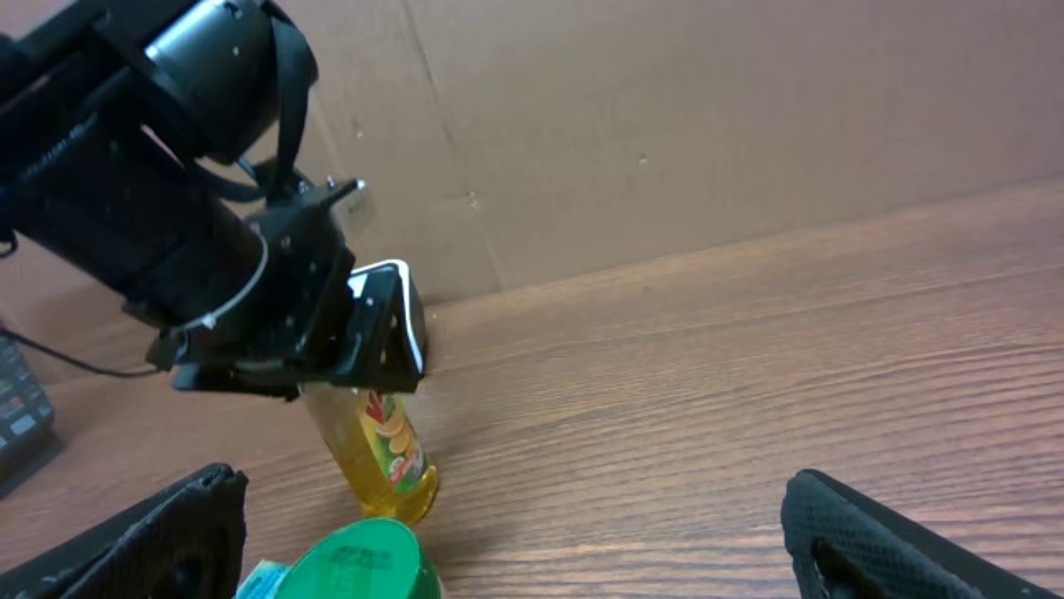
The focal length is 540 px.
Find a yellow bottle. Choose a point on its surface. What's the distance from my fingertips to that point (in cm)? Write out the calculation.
Where the fingertips would meet: pixel (525, 495), depth ≈ 9.5 cm
Yellow bottle: pixel (359, 415), depth ≈ 31.9 cm
Forward = object depth − fingertip depth = 31.9 − 9.5 = 22.4 cm
Right of the fingertips ≈ -9.9 cm
Down from the fingertips ≈ 3.5 cm
Total distance = √(forward² + right² + down²) = √(22.4² + (-9.9)² + 3.5²) = 24.7 cm
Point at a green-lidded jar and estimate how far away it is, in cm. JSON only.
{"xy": [368, 563], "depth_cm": 22.7}
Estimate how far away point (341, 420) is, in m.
0.319
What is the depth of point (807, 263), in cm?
51.6
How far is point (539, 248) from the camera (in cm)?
63.0
